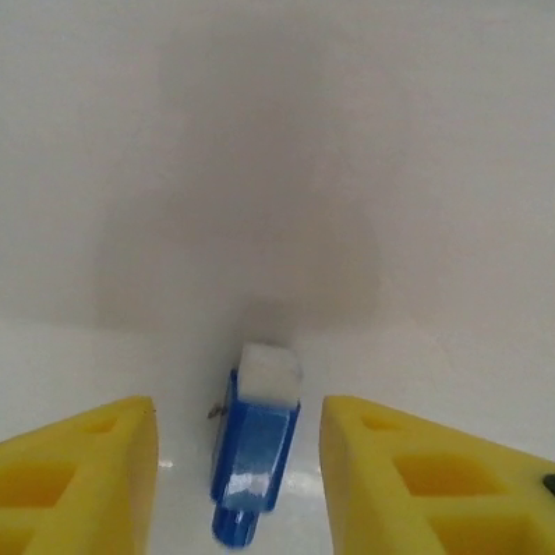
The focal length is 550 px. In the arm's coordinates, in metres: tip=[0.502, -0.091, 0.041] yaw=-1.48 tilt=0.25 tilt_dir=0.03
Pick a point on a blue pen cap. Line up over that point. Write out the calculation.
Blue pen cap: pixel (254, 444)
Where the gripper would land: (237, 406)
Gap right in the picture ≈ 0.003 m
Gap up in the picture ≈ -0.007 m
Picture right, in the arm's axes = (cos(yaw), sin(yaw)) = (cos(-1.48), sin(-1.48)) = (0.091, -0.996)
Picture up, in the arm's axes = (-sin(yaw), cos(yaw)) = (0.996, 0.091)
Move = gap right × picture right + gap up × picture up = 0.003 × (0.091, -0.996) + (-0.007) × (0.996, 0.091) = (-0.007, -0.004) m
Target = tip + move = (0.502, -0.091) + (-0.007, -0.004) = (0.495, -0.095) m
Length of the move = √((-0.007)² + (-0.004)²) = 0.008 m
Lined up already (within 0.02 m)? 0.008 < 0.02, so yes
